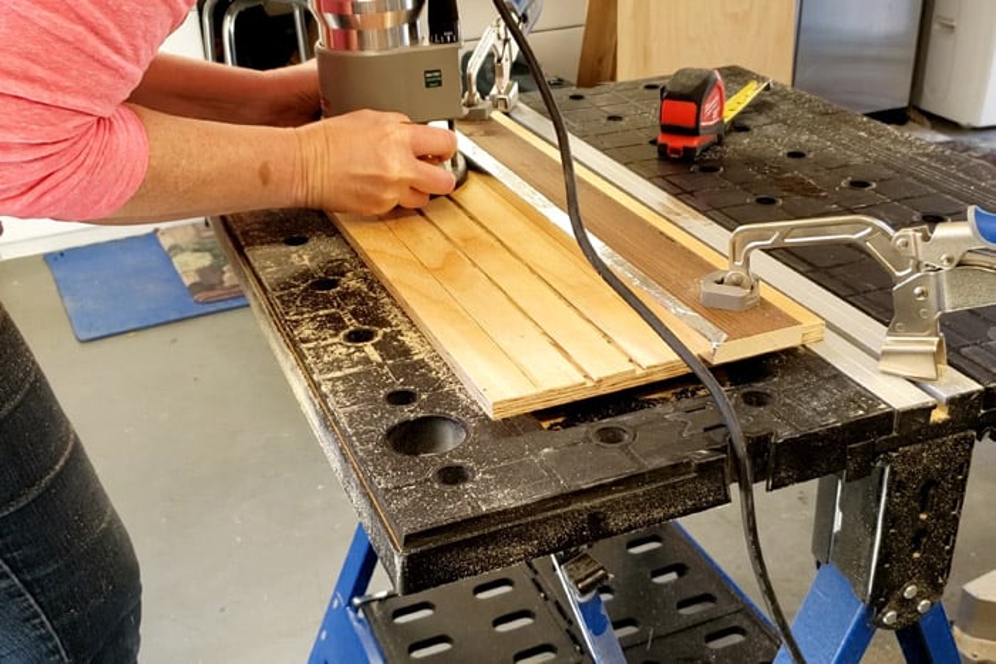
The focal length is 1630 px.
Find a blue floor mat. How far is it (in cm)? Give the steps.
Location: (124, 287)
Edges: (56, 279), (245, 302)
Span in pixels = sqrt((245 - 56)^2 + (302 - 279)^2) = 190 px
Real span: about 39.1 cm
Depth = focal length * real span / span in pixels = 1630 * 39.1 / 190 = 335.4 cm
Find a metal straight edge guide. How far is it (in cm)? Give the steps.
Location: (783, 279)
Edges: (514, 108), (945, 403)
Span in pixels = sqrt((945 - 514)^2 + (403 - 108)^2) = 522 px
Real span: about 45.1 cm
Depth = focal length * real span / span in pixels = 1630 * 45.1 / 522 = 140.8 cm
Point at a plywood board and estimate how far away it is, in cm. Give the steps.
Location: (548, 292)
Edges: (339, 223), (813, 339)
Span in pixels = sqrt((813 - 339)^2 + (339 - 223)^2) = 488 px
Real span: about 42.6 cm
Depth = focal length * real span / span in pixels = 1630 * 42.6 / 488 = 142.3 cm
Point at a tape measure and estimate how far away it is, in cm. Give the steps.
Location: (697, 111)
Edges: (658, 147), (767, 81)
Span in pixels = sqrt((767 - 658)^2 + (147 - 81)^2) = 127 px
Real span: about 13.7 cm
Depth = focal length * real span / span in pixels = 1630 * 13.7 / 127 = 175.8 cm
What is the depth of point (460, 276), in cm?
146.8
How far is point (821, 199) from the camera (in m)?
1.624
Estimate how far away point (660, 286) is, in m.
1.427
